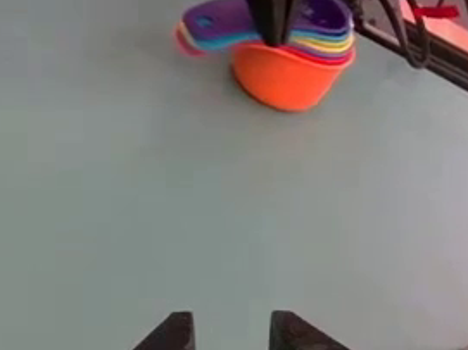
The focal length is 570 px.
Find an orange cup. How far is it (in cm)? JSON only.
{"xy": [287, 80], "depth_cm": 40.9}
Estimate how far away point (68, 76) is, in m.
0.37
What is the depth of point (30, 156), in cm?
32.2
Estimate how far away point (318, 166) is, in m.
0.42
